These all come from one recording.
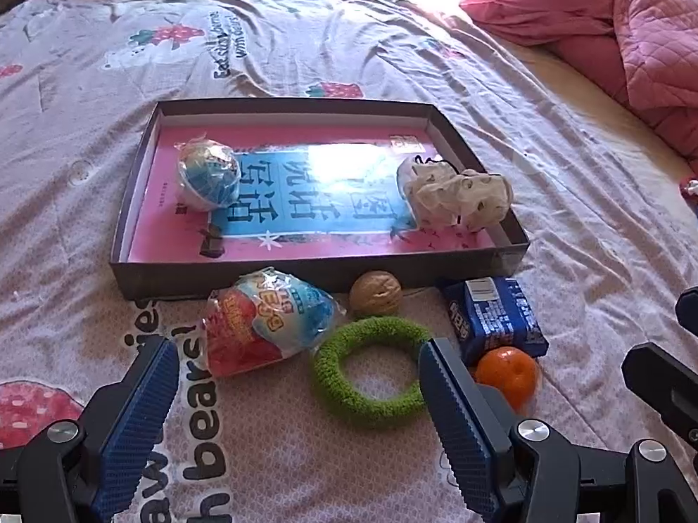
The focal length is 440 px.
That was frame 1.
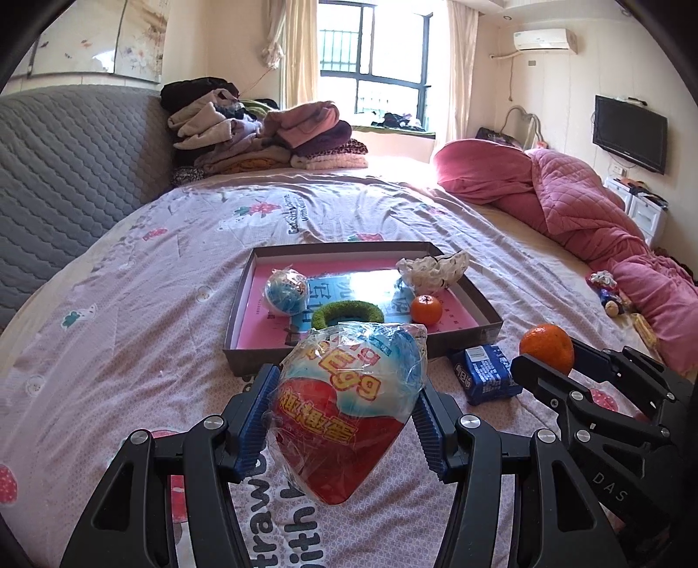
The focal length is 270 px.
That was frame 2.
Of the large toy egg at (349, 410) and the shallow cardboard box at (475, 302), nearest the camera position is the large toy egg.
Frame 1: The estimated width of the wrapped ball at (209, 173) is 4.6 cm.
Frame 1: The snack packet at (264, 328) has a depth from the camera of 22.0 cm.
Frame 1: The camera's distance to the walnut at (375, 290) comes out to 26.6 cm.
